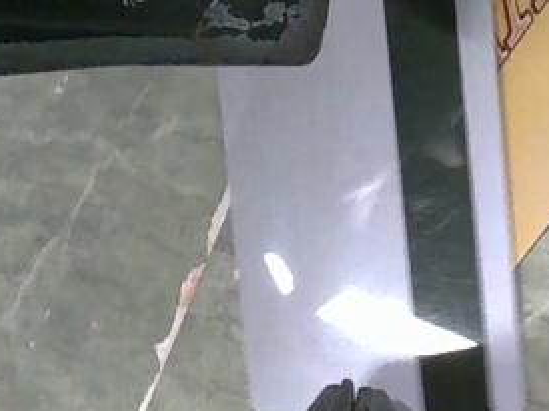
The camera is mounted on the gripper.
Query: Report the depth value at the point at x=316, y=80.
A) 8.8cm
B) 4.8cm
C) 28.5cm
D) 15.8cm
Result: D
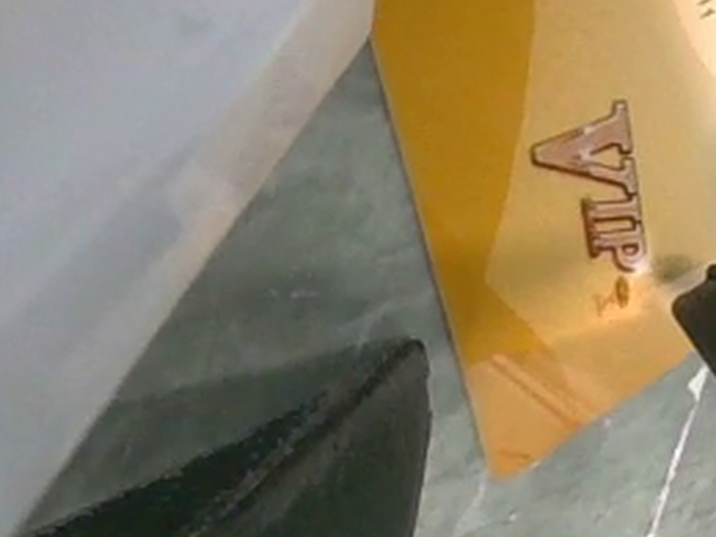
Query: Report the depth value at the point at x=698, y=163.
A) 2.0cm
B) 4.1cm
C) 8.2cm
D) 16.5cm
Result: D
